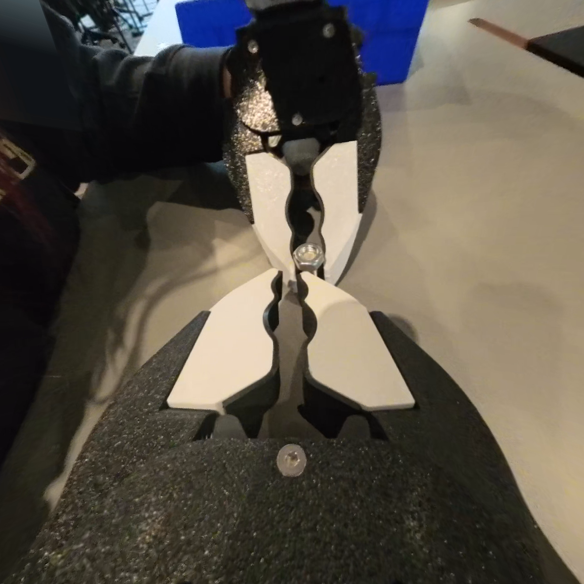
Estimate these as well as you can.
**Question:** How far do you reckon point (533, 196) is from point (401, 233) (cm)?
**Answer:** 11.0cm

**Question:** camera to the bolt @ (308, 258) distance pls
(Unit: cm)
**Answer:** 15.2cm

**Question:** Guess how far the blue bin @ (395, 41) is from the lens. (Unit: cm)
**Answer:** 28.2cm

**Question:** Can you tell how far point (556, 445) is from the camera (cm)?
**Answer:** 12.0cm

